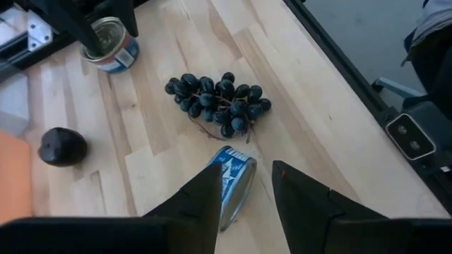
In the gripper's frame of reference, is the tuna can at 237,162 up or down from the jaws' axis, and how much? down by 47 mm
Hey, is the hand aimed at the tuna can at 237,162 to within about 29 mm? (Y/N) N
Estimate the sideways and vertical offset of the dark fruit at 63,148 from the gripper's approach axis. left by 237 mm / down by 77 mm
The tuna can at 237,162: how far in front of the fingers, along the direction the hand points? 94 mm
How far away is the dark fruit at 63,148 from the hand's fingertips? 312 mm
